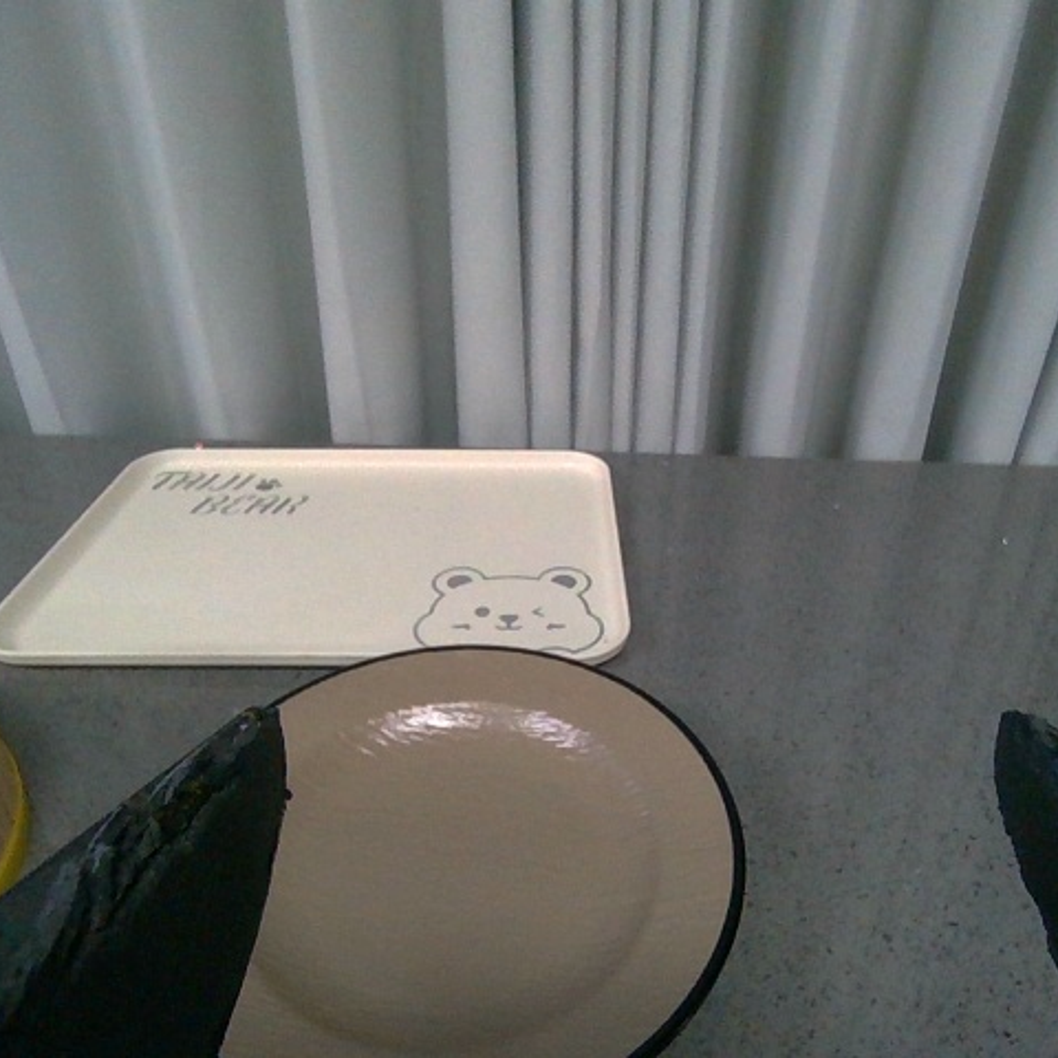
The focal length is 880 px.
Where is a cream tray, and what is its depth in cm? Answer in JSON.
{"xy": [318, 552], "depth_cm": 60.1}
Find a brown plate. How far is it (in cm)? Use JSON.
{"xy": [486, 884], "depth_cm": 35.3}
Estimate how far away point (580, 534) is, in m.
0.624
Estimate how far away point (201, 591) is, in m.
0.556
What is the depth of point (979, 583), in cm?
57.6
